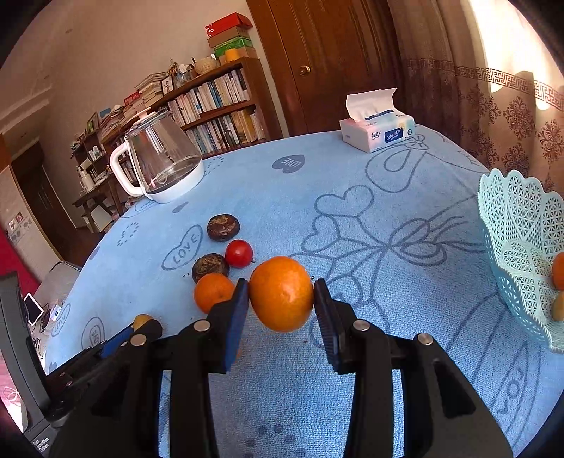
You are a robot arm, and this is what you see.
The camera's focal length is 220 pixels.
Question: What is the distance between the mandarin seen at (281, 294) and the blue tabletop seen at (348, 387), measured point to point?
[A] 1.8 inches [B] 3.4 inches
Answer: B

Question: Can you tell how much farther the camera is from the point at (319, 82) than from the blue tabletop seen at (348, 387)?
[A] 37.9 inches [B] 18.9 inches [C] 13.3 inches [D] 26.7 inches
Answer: A

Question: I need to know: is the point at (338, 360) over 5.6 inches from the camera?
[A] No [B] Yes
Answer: A

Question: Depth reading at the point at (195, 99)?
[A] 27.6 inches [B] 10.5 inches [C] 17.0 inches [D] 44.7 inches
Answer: D

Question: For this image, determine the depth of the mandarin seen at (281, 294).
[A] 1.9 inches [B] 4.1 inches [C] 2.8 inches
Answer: B

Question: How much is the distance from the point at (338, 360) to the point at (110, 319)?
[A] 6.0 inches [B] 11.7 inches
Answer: B

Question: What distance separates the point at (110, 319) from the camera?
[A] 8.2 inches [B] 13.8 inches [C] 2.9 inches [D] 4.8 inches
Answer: A

